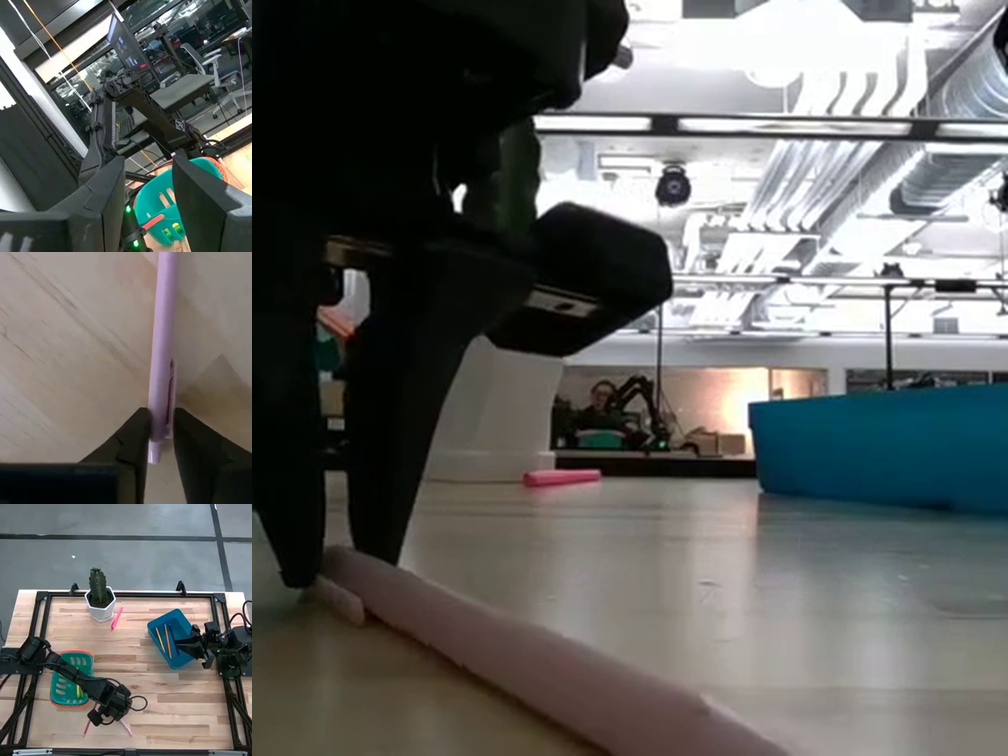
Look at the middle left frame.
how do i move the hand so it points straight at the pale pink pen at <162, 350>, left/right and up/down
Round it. 0cm to the left, 3cm up
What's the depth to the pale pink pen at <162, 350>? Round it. 10cm
